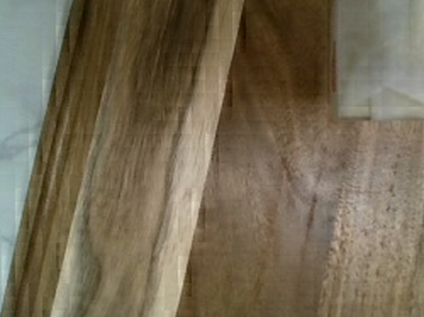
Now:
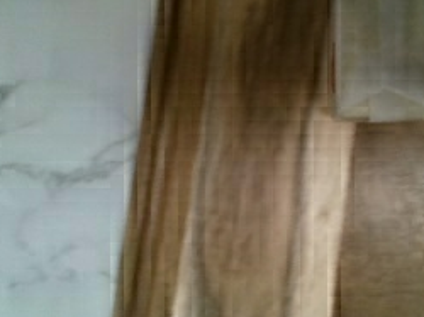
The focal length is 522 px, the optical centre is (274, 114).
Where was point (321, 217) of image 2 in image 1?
[186, 197]
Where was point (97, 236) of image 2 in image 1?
[0, 207]
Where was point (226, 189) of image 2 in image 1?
[112, 172]
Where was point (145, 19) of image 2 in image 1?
[54, 32]
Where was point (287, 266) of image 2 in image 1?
[156, 233]
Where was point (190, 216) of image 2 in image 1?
[82, 192]
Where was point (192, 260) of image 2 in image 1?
[81, 227]
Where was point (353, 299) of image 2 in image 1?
[204, 257]
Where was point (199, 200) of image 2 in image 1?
[90, 180]
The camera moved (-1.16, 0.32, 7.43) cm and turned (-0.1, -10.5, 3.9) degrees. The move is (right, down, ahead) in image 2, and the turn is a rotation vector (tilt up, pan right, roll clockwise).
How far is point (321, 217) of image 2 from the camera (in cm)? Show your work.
In image 1: (186, 197)
Lens distortion: small
With the camera's turn undone = (186, 197) rotated by (0.1, 10.5, -3.9) degrees = (288, 197)
Parallax in x = 288 - 321 = -33 px
Pixels from centre = 288 - 274 = 14 px
Depth = (focal length · move right - pixels from centre · move ahead) / parallax = (522 · (-1.16) - 14 · 7.43) / (-33) = (-605.52 - 104.02) / (-33) = -709.54 / (-33) = 21.5 cm
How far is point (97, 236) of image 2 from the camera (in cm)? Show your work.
In image 1: (0, 207)
Lens distortion: small
With the camera's turn undone = (0, 207) rotated by (0.1, 10.5, -3.9) degrees = (119, 213)
Parallax in y = 213 - 236 = -23 px
Pixels from centre = 213 - 114 = 99 px
Depth = (focal length · move down - pixels from centre · move ahead) / parallax = (522 · 0.32 - 99 · 7.43) / (-23) = (167.04 - 735.57) / (-23) = -568.53 / (-23) = 24.7 cm
